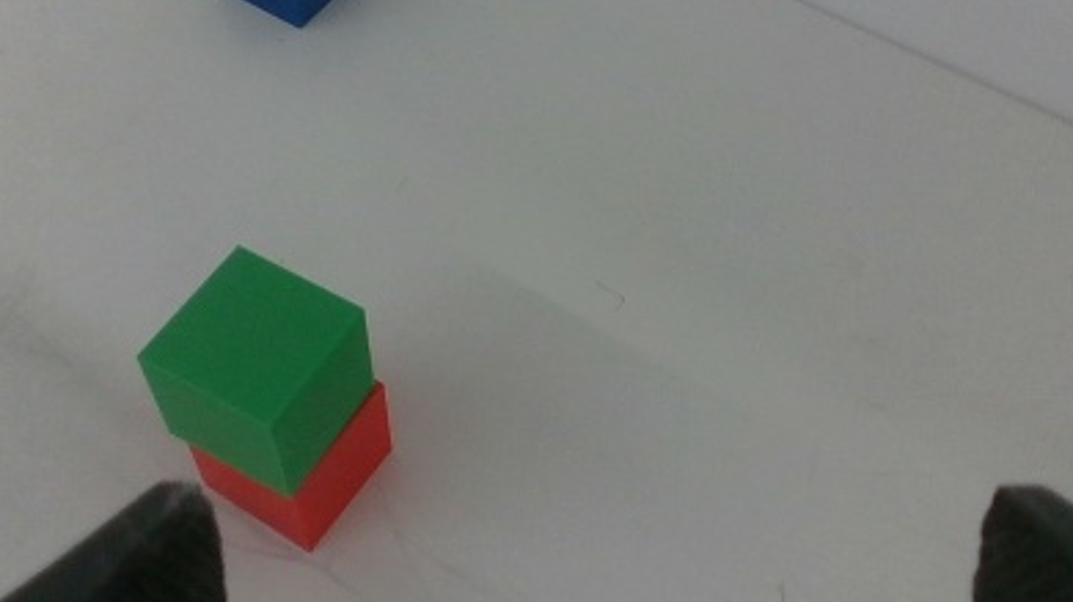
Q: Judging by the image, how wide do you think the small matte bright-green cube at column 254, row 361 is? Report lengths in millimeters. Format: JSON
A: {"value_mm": 66}
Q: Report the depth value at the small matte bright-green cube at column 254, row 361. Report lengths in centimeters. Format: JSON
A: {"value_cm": 38.8}
